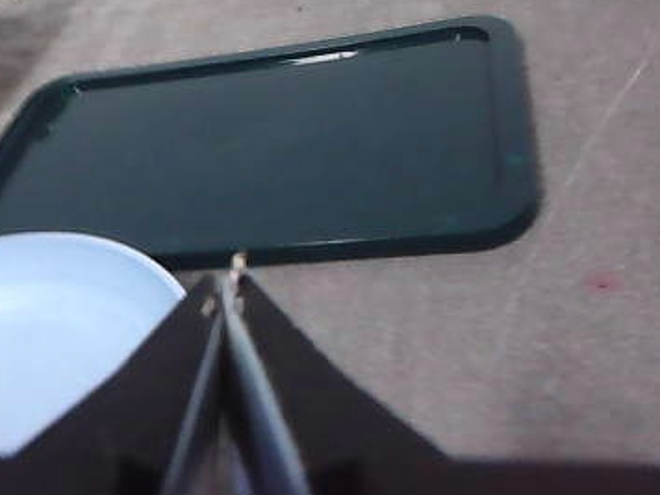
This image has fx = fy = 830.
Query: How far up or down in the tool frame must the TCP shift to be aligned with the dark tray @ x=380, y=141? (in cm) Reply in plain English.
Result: Shift 6.2 cm down.
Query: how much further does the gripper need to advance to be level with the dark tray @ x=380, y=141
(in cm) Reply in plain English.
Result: Around 23.2 cm forward.
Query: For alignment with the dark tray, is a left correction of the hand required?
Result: no
